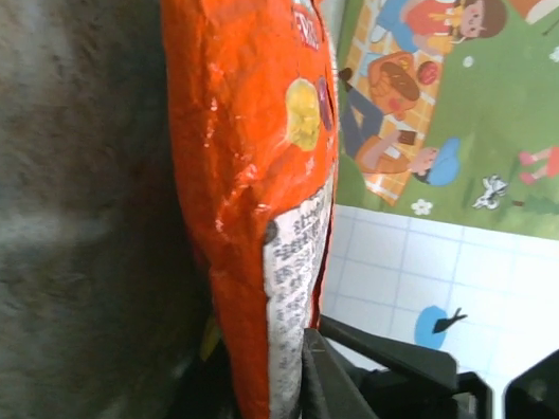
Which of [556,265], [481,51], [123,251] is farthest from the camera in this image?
[556,265]

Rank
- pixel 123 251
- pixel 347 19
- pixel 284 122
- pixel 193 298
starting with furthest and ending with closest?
pixel 347 19
pixel 193 298
pixel 123 251
pixel 284 122

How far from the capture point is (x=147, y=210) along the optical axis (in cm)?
8.8

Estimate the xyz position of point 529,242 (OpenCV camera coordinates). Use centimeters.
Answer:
(40.0, 5.3, 67.3)

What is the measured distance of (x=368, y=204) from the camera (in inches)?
12.39

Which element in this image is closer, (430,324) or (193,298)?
(193,298)

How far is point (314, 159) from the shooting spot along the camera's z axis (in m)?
0.069

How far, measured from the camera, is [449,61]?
0.278 meters

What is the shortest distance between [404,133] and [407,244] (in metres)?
0.452

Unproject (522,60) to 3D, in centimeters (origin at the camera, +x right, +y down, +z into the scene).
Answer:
(15.5, -9.5, 26.7)

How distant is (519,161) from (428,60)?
9.0 cm

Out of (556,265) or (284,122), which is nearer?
(284,122)

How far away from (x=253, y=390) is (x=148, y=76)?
0.198 ft

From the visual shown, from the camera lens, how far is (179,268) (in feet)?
0.362

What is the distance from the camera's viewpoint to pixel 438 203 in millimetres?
301

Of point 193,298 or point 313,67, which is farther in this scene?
point 193,298

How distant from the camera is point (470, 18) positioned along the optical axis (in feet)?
0.892

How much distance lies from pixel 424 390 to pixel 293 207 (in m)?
0.172

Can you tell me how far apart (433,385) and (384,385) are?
0.076 feet

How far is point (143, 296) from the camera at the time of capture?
0.310ft

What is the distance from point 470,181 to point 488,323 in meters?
0.494

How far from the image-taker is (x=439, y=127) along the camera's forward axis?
0.940 feet

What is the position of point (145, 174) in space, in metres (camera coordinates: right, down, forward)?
(-0.028, -0.007, 0.085)
